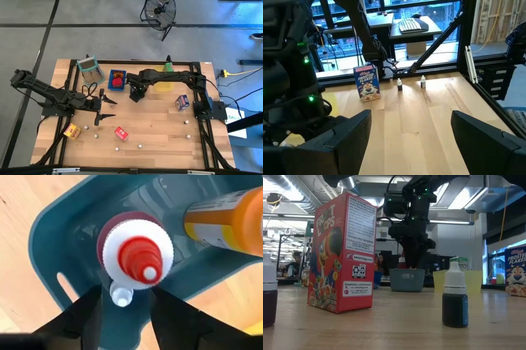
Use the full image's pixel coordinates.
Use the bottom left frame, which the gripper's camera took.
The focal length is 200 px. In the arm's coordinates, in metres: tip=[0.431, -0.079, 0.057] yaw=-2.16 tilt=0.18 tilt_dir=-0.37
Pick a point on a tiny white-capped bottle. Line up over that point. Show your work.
Tiny white-capped bottle: at (121, 296)
Spot straight below the gripper: (124, 267)
Offset right in the picture ≈ -0.003 m
Offset up in the picture ≈ -0.010 m
Picture right, in the arm's axes = (cos(yaw), sin(yaw)) = (cos(-2.16), sin(-2.16)) = (-0.556, -0.831)
Picture up, in the arm's axes = (-sin(yaw), cos(yaw)) = (0.831, -0.556)
Move = offset right × picture right + offset up × picture up = -0.003 × (-0.556, -0.831) + (-0.010) × (0.831, -0.556) = (-0.007, 0.008) m
Target = tip + move = (0.431, -0.079) + (-0.007, 0.008) = (0.424, -0.071) m
Length of the move = √((-0.007)² + 0.008²) = 0.011 m
Lined up to begin with (within 0.02 m)? 0.011 < 0.02, so yes
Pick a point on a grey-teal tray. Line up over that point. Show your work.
Grey-teal tray: at (62, 232)
Spot straight below the gripper: (124, 267)
Offset right in the picture ≈ -0.048 m
Offset up in the picture ≈ 0.033 m
Picture right, in the arm's axes = (cos(yaw), sin(yaw)) = (cos(-2.16), sin(-2.16)) = (-0.556, -0.831)
Picture up, in the arm's axes = (-sin(yaw), cos(yaw)) = (0.831, -0.556)
Move = offset right × picture right + offset up × picture up = -0.048 × (-0.556, -0.831) + 0.033 × (0.831, -0.556) = (0.054, 0.022) m
Target = tip + move = (0.431, -0.079) + (0.054, 0.022) = (0.485, -0.057) m
Length of the move = √(0.054² + 0.022²) = 0.058 m
Lined up to begin with (within 0.02 m)? 0.058 ≥ 0.02, so no
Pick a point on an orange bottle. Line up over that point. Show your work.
Orange bottle: at (243, 220)
Spot straight below the gripper: (124, 267)
Offset right in the picture ≈ 0.053 m
Offset up in the picture ≈ 0.041 m
Picture right, in the arm's axes = (cos(yaw), sin(yaw)) = (cos(-2.16), sin(-2.16)) = (-0.556, -0.831)
Picture up, in the arm's axes = (-sin(yaw), cos(yaw)) = (0.831, -0.556)
Move = offset right × picture right + offset up × picture up = 0.053 × (-0.556, -0.831) + 0.041 × (0.831, -0.556) = (0.005, -0.067) m
Target = tip + move = (0.431, -0.079) + (0.005, -0.067) = (0.436, -0.146) m
Length of the move = √(0.005² + (-0.067)²) = 0.067 m
Lined up to begin with (within 0.02 m)? 0.067 ≥ 0.02, so no
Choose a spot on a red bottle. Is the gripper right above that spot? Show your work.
Red bottle: at (137, 252)
Spot straight below the gripper: (124, 267)
Offset right in the picture ≈ 0.001 m
Offset up in the picture ≈ 0.029 m
Picture right, in the arm's axes = (cos(yaw), sin(yaw)) = (cos(-2.16), sin(-2.16)) = (-0.556, -0.831)
Picture up, in the arm's axes = (-sin(yaw), cos(yaw)) = (0.831, -0.556)
Move = offset right × picture right + offset up × picture up = 0.001 × (-0.556, -0.831) + 0.029 × (0.831, -0.556) = (0.024, -0.017) m
Target = tip + move = (0.431, -0.079) + (0.024, -0.017) = (0.455, -0.096) m
Length of the move = √(0.024² + (-0.017)²) = 0.029 m
Lined up (within 0.02 m)? 0.029 ≥ 0.02, so no
